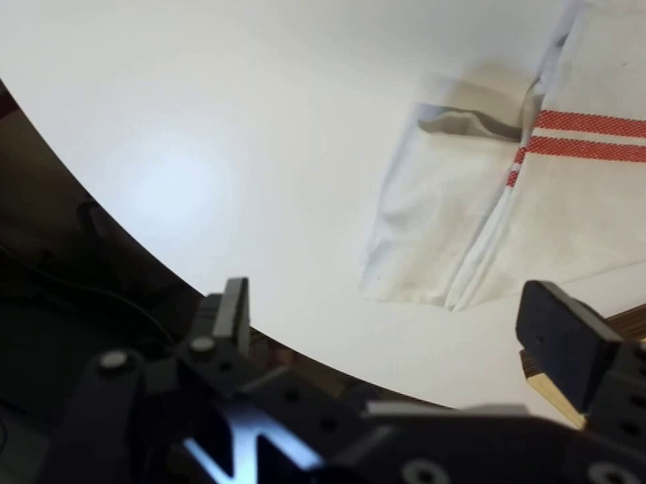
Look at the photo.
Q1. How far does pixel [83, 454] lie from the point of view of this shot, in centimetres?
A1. About 8.0 cm

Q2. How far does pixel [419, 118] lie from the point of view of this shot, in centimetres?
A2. About 32.4 cm

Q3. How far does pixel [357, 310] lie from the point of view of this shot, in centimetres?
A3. About 45.4 cm

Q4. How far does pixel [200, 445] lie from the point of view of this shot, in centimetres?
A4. About 11.3 cm

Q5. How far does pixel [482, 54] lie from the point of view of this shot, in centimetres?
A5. About 29.3 cm

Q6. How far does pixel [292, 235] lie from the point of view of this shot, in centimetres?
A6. About 40.7 cm

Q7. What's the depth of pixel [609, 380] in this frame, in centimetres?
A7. About 10.2 cm

